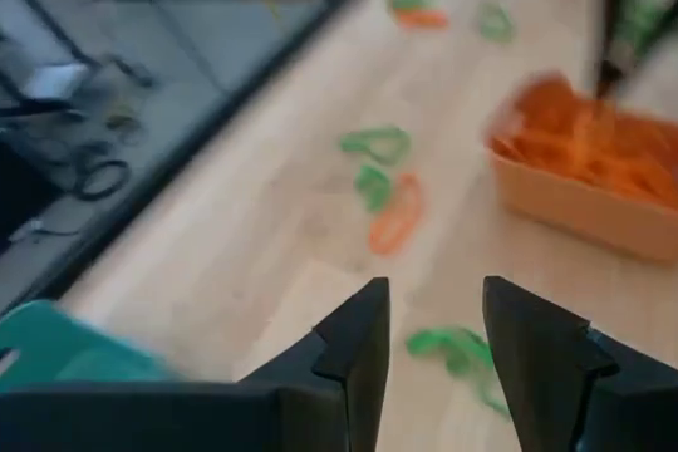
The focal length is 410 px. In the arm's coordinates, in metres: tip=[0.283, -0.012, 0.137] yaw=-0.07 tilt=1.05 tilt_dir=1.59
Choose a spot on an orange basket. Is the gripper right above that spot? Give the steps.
Orange basket: pixel (614, 202)
Going straight down, the gripper lands at: (460, 435)
Gap right in the picture ~ 0.099 m
Gap up in the picture ~ 0.100 m
Picture right, in the arm's axes = (cos(yaw), sin(yaw)) = (cos(-0.07), sin(-0.07)) = (0.998, -0.070)
Picture up, in the arm's axes = (-sin(yaw), cos(yaw)) = (0.070, 0.998)
Move = gap right * picture right + gap up * picture up = 0.099 * (0.998, -0.070) + 0.100 * (0.070, 0.998) = (0.106, 0.093) m
Goal = tip + move = (0.283, -0.012) + (0.106, 0.093) = (0.389, 0.081) m
Length of the move = sqrt(0.106**2 + 0.093**2) = 0.141 m
Lined up (within 0.02 m)? 0.141 >= 0.02, so no
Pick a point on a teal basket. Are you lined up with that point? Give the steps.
Teal basket: pixel (57, 350)
Going straight down, the gripper lands at: (460, 435)
Gap right in the picture ~ -0.285 m
Gap up in the picture ~ 0.065 m
Picture right, in the arm's axes = (cos(yaw), sin(yaw)) = (cos(-0.07), sin(-0.07)) = (0.998, -0.070)
Picture up, in the arm's axes = (-sin(yaw), cos(yaw)) = (0.070, 0.998)
Move = gap right * picture right + gap up * picture up = -0.285 * (0.998, -0.070) + 0.065 * (0.070, 0.998) = (-0.280, 0.085) m
Goal = tip + move = (0.283, -0.012) + (-0.280, 0.085) = (0.003, 0.073) m
Length of the move = sqrt((-0.280)**2 + 0.085**2) = 0.293 m
Lined up (within 0.02 m)? 0.293 >= 0.02, so no
